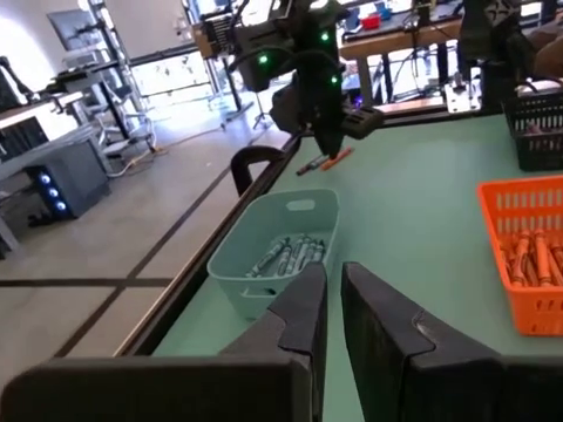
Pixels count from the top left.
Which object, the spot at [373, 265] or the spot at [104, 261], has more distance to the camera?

Looks like the spot at [104, 261].

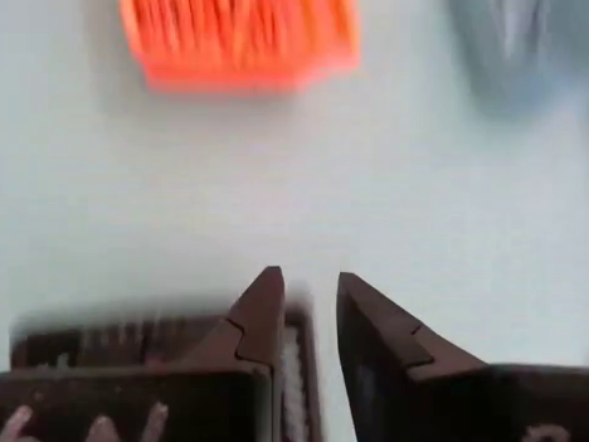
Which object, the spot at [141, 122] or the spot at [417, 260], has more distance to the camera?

Looks like the spot at [417, 260].

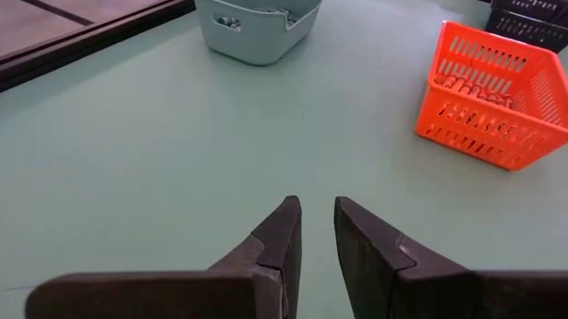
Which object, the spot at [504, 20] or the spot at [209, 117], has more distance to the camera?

Looks like the spot at [504, 20].

